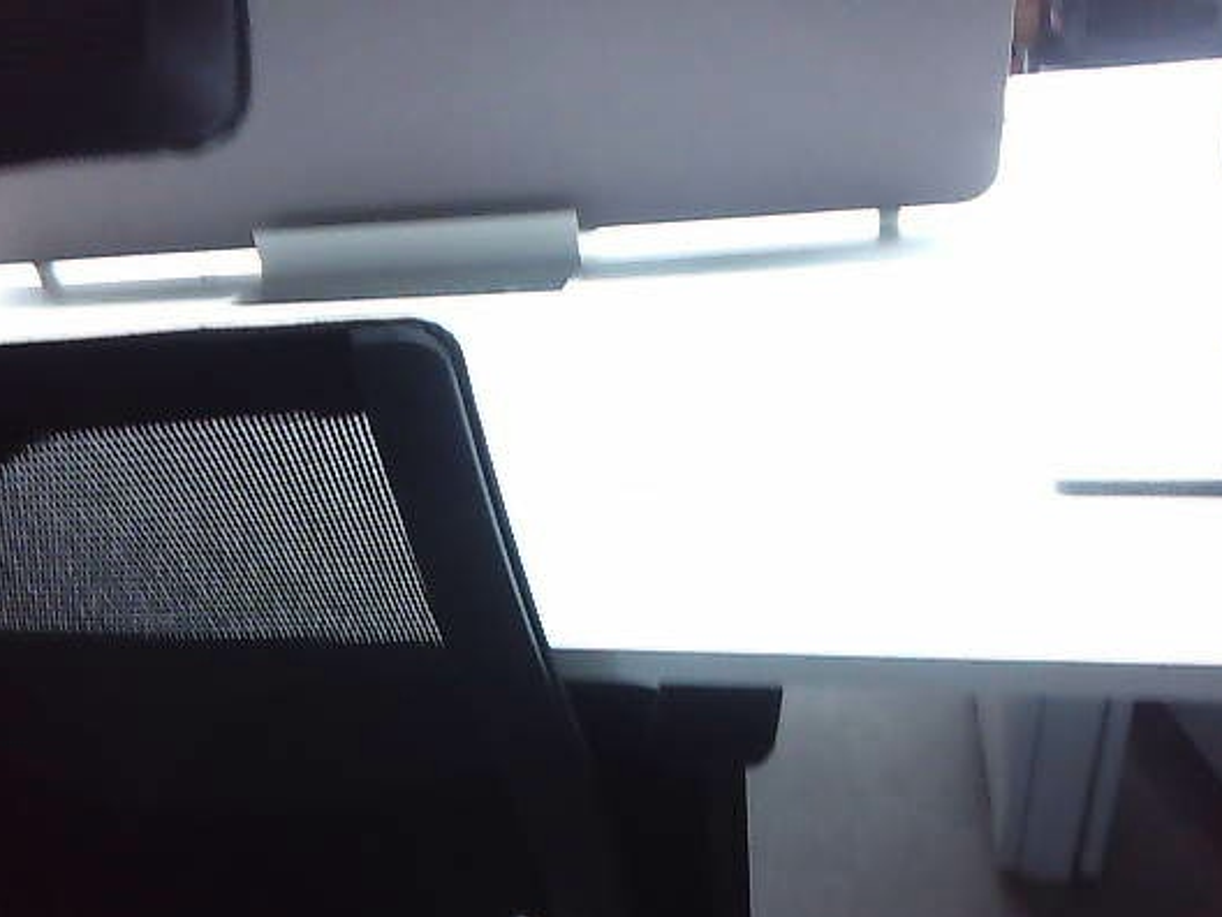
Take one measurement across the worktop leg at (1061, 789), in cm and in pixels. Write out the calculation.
Actual size ≈ 15.3 cm
Endpoints: (989, 789), (1116, 789)
Size in pixels = 1116 - 989 = 127 px
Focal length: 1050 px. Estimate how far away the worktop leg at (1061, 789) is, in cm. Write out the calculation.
Depth = focal length · actual size / size in pixels = 1050 · 15.3 / 127 = 126.5 cm
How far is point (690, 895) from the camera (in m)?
0.760
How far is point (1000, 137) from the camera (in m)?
1.046
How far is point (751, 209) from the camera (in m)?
1.122
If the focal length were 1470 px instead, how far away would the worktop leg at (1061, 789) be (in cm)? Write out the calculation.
Depth = focal length · actual size / size in pixels = 1470 · 15.3 / 127 = 177.1 cm
